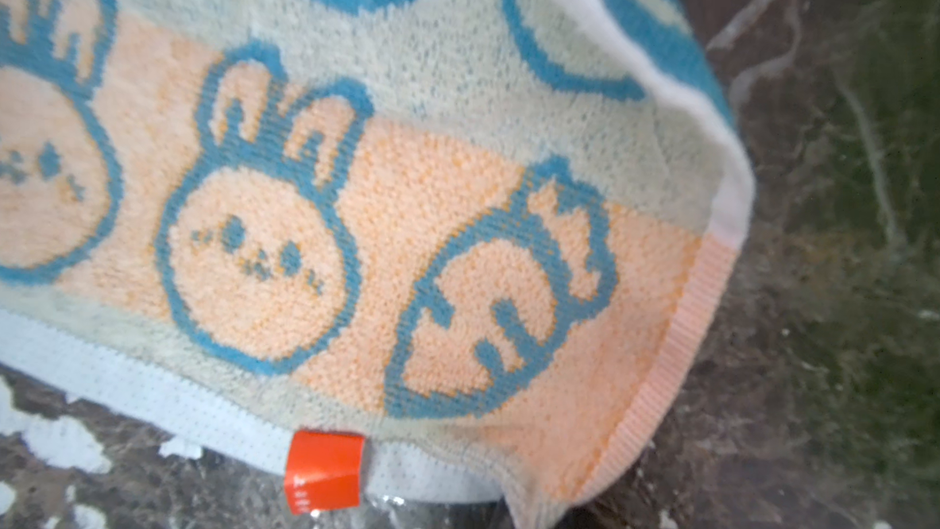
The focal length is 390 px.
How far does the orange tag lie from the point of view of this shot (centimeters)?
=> 8.6
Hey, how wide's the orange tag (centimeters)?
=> 1.6
